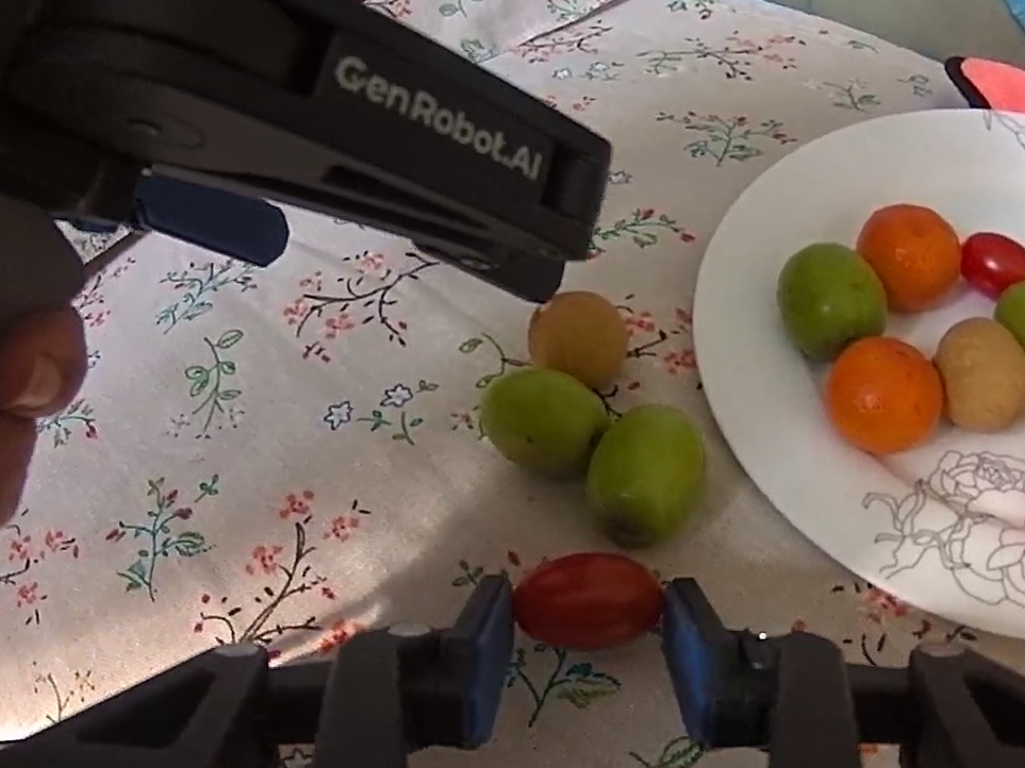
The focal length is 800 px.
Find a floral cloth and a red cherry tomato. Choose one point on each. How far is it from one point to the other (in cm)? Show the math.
Floral cloth: at (337, 377), depth ≈ 24.6 cm
Red cherry tomato: at (589, 614), depth ≈ 13.8 cm
Offset across the image ≈ 9.3 cm
Depth offset = 24.6 - 13.8 = 10.8 cm
Total distance = √(offset across the image² + depth offset²) = √(9.3² + 10.8²) = 14.3 cm
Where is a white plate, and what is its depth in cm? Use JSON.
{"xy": [1001, 163], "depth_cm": 25.1}
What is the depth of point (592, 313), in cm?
21.7
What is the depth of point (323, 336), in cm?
26.0
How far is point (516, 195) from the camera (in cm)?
10.8
